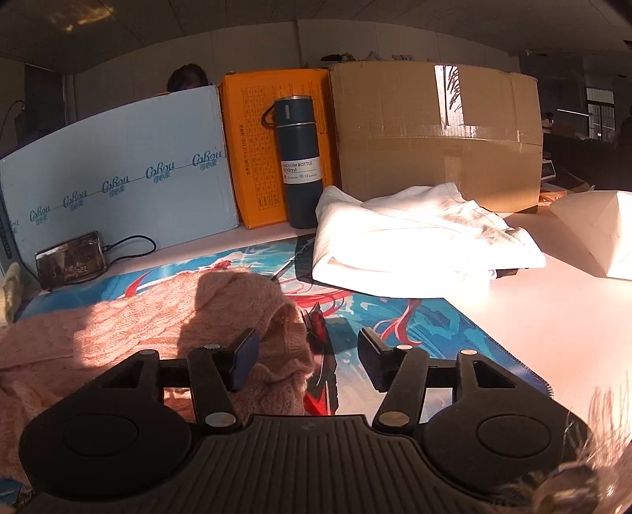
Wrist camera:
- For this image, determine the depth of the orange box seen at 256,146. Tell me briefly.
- Around 0.477 m.
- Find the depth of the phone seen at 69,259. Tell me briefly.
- About 0.402 m.
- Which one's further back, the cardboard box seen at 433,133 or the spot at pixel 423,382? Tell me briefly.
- The cardboard box seen at 433,133.
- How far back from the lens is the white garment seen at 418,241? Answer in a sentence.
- The white garment seen at 418,241 sits about 0.262 m away.
